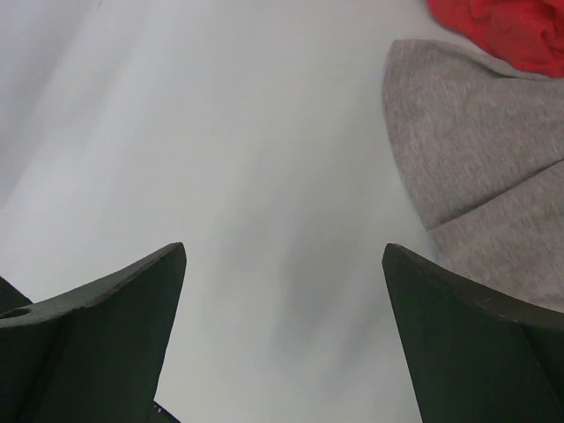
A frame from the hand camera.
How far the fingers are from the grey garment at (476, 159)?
159 mm
